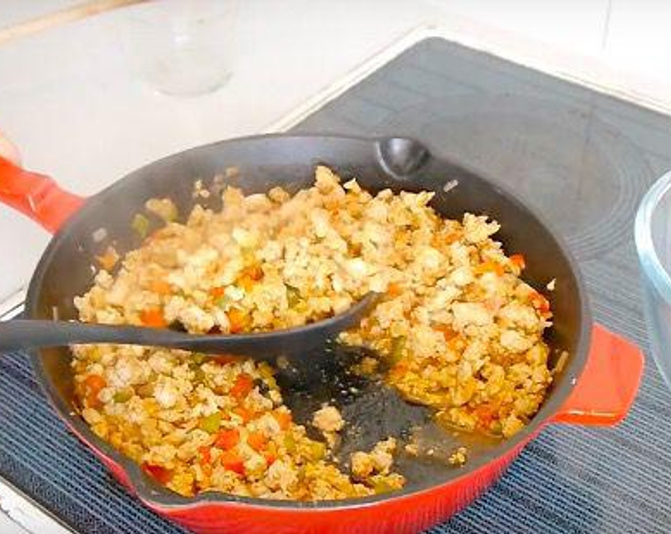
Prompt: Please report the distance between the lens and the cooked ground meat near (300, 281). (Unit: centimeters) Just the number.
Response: 80.8

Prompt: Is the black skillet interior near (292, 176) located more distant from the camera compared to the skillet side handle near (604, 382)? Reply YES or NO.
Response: YES.

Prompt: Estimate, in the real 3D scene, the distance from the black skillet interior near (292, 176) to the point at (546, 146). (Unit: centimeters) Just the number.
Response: 20.1

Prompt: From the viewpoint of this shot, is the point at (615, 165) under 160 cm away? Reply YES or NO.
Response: YES.

